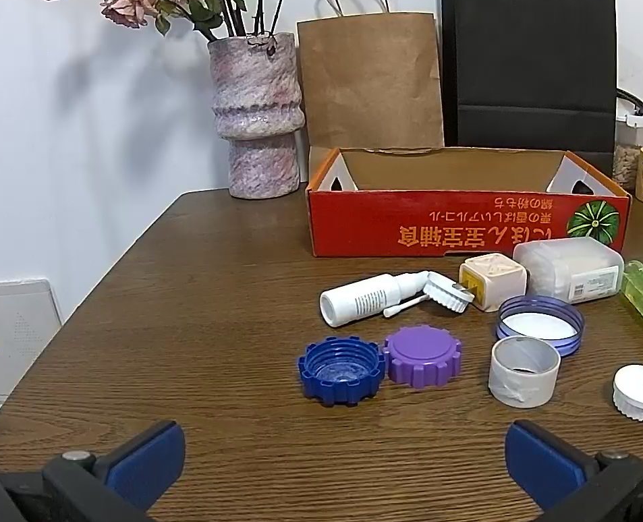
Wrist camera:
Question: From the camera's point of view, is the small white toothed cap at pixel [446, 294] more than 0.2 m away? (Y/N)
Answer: Y.

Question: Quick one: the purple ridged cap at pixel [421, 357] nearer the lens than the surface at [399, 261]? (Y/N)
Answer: Y.

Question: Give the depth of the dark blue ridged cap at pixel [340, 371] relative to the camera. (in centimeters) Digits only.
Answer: 31.2

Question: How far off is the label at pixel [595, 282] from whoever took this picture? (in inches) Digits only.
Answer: 14.9

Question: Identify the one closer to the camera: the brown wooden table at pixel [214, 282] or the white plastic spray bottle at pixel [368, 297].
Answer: white plastic spray bottle

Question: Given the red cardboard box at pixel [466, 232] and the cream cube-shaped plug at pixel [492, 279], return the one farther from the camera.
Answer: red cardboard box

